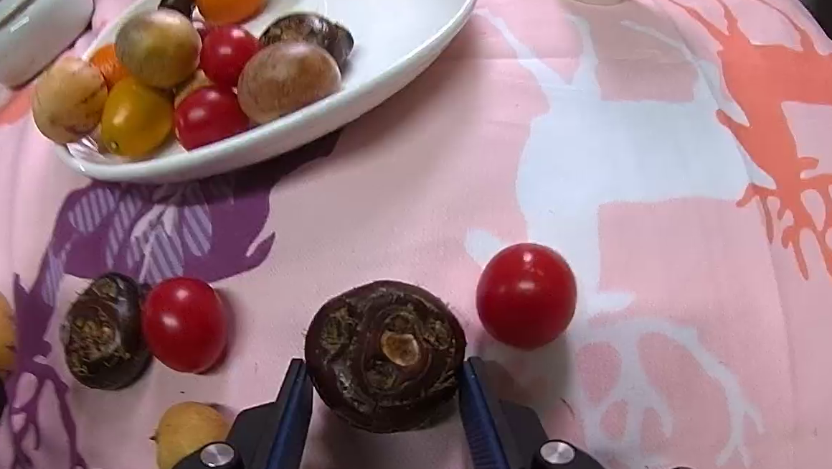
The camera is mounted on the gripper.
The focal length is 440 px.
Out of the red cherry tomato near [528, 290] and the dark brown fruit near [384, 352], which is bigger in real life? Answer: the dark brown fruit
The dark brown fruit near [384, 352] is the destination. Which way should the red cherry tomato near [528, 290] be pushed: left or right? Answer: left
